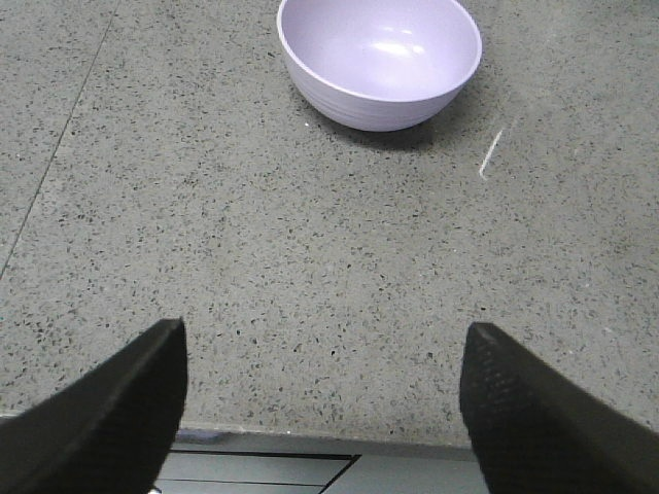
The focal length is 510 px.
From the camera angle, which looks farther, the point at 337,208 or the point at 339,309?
the point at 337,208

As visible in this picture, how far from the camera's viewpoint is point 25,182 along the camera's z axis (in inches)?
12.25

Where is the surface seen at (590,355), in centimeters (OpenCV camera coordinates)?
(14.8, 7.1, 29.0)

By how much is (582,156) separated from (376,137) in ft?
0.50

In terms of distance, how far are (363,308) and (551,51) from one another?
0.986 ft

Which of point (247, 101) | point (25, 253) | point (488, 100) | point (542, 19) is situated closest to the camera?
point (25, 253)

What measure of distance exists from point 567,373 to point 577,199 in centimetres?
12.8

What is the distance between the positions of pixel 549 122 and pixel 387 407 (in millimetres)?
256

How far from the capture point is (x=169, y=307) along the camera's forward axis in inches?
10.96

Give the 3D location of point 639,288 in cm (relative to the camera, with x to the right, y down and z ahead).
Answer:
(19.3, 3.6, 31.9)

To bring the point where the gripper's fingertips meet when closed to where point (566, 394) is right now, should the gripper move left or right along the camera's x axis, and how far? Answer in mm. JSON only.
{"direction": "right", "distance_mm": 40}

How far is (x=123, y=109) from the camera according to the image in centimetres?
35.1

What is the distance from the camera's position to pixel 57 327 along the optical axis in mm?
266

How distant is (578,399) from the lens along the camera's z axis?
3.32 inches

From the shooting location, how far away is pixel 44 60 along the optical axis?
0.37 m

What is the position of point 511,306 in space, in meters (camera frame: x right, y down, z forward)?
(0.108, 0.045, 0.302)

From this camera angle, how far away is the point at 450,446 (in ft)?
0.84

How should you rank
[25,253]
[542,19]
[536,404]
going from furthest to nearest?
[542,19], [25,253], [536,404]

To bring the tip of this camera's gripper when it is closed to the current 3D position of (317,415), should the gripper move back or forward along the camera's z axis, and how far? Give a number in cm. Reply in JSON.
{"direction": "forward", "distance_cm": 13.6}

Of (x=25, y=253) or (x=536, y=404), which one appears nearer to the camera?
(x=536, y=404)

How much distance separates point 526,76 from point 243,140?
238mm

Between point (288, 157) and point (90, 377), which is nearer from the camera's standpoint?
point (90, 377)

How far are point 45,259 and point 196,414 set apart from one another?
0.403ft

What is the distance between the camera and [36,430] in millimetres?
72

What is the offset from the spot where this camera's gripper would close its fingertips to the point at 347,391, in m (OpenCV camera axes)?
(0.010, 0.053, 0.144)

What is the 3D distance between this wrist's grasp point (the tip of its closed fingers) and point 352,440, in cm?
15.2

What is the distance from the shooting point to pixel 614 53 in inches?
17.69
